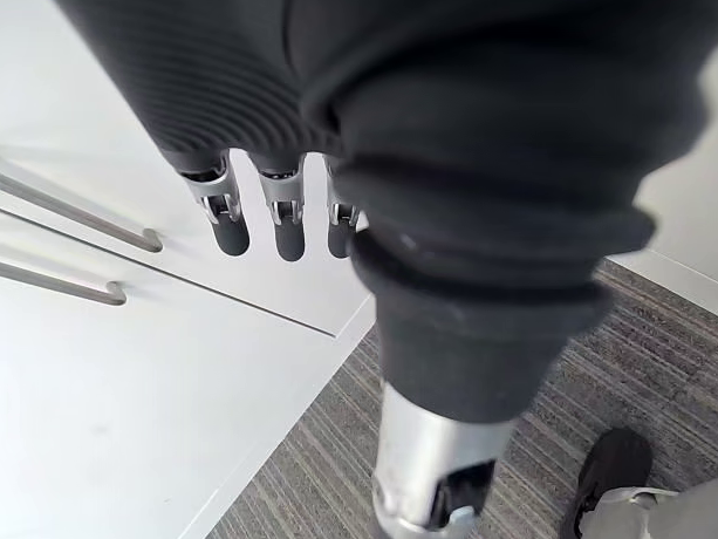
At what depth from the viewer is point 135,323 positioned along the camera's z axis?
40.3 centimetres

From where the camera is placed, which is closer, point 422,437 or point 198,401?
point 422,437

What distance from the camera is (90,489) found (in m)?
0.52

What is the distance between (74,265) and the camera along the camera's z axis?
32.8 centimetres

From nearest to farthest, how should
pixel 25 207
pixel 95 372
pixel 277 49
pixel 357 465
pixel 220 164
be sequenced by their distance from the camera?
1. pixel 277 49
2. pixel 220 164
3. pixel 25 207
4. pixel 95 372
5. pixel 357 465

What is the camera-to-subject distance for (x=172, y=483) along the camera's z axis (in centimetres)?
65.3

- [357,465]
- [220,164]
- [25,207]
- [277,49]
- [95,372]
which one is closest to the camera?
[277,49]

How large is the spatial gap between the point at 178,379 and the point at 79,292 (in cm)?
21.7

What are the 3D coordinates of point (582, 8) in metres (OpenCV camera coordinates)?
(0.029, -0.034, 0.047)

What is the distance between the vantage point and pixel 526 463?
0.56 metres

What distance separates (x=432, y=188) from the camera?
5.7 cm

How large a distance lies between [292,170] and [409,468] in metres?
0.10

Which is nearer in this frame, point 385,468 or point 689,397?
point 385,468

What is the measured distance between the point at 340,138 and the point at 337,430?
74.8 cm

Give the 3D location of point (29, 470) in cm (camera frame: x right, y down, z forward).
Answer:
(-40.2, 24.5, 43.0)

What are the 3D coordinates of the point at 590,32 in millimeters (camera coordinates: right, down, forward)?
(31, -32, 48)

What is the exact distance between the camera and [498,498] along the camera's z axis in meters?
0.57

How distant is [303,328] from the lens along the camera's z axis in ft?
1.97

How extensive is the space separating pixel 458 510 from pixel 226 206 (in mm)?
122

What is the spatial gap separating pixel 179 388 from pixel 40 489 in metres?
0.21

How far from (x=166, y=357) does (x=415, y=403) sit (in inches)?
18.63

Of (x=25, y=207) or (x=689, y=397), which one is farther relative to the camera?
(x=689, y=397)

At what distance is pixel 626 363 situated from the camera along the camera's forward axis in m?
0.54
